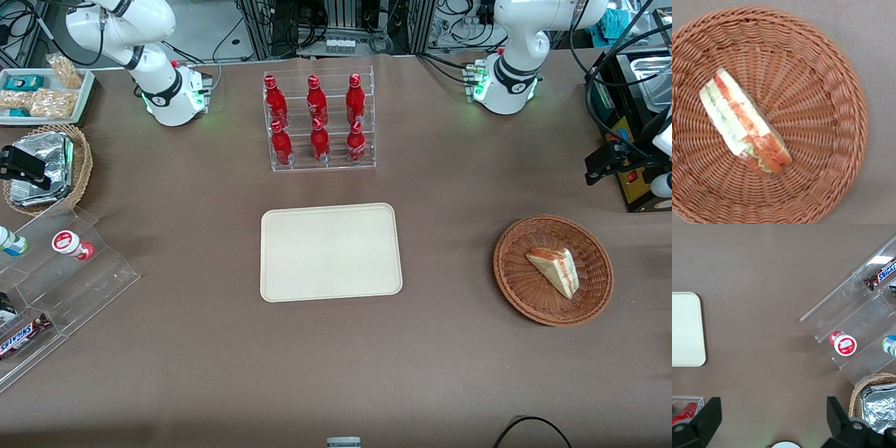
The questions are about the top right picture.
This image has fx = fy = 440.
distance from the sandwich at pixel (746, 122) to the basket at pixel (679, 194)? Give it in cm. 16.0 centimetres
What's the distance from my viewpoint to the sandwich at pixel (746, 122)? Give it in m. 0.492 metres
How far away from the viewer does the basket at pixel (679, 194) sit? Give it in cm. 57.7 centimetres
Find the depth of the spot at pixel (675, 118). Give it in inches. 23.8 inches
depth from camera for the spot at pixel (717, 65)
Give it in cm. 59.8 centimetres
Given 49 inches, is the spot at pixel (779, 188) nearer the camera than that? Yep
